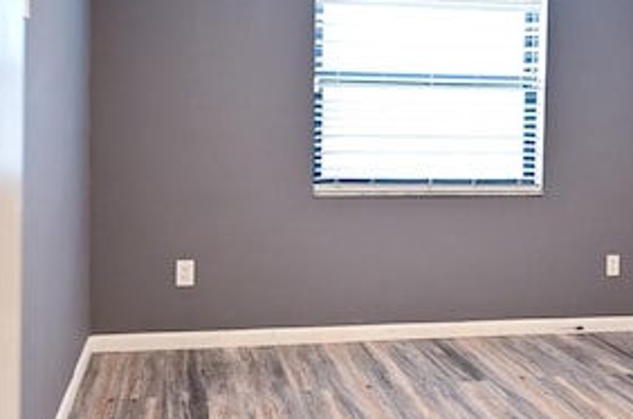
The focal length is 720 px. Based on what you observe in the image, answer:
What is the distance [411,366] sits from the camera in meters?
3.50

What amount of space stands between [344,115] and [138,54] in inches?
42.4

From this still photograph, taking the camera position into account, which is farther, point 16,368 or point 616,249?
point 616,249

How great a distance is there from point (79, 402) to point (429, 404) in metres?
1.43

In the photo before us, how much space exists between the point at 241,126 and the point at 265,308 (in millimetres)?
947

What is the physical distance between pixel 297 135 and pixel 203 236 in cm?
70

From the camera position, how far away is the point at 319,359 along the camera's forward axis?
3.60 meters

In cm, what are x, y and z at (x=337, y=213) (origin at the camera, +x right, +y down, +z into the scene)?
(12, 1, 382)

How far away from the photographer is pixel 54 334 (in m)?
2.73

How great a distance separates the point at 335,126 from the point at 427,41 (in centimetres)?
67

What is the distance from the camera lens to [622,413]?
9.70ft

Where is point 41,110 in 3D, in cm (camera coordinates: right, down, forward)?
(-88, -33, 237)

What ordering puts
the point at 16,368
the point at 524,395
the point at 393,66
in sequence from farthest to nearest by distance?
the point at 393,66 → the point at 524,395 → the point at 16,368

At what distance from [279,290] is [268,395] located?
0.76 metres

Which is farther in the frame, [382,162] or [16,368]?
[382,162]

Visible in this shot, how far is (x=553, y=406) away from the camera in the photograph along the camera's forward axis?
3.03m

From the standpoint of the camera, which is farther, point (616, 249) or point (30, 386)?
point (616, 249)

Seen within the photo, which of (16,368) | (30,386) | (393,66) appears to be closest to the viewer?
(16,368)

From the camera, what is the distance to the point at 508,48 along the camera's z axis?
12.5 feet

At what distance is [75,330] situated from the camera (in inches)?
128

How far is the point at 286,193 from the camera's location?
12.3ft

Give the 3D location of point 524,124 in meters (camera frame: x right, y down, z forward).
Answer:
(1.16, -0.48, 3.91)

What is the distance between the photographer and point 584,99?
3.94 m
